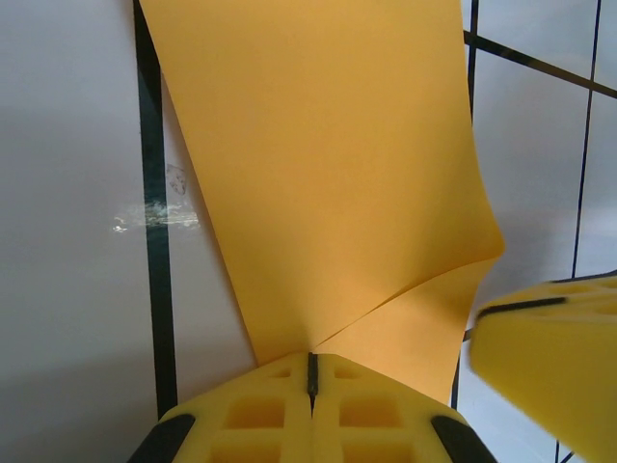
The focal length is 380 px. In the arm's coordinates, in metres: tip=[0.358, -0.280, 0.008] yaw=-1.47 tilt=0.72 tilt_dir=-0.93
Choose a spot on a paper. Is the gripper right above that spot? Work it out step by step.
Paper: pixel (318, 174)
Spot straight below the gripper: (307, 369)
Error right in the image: about 0.003 m
Error up in the image: about 0.048 m
Image right, in the arm's axes = (cos(yaw), sin(yaw)) = (cos(-1.47), sin(-1.47)) = (0.101, -0.995)
Image up, in the arm's axes = (-sin(yaw), cos(yaw)) = (0.995, 0.101)
Move = error right * image right + error up * image up = 0.003 * (0.101, -0.995) + 0.048 * (0.995, 0.101) = (0.048, 0.002) m
Goal = tip + move = (0.358, -0.280) + (0.048, 0.002) = (0.406, -0.278) m
Distance to move = sqrt(0.048^2 + 0.002^2) = 0.048 m
Lined up (within 0.02 m)? 0.048 >= 0.02, so no
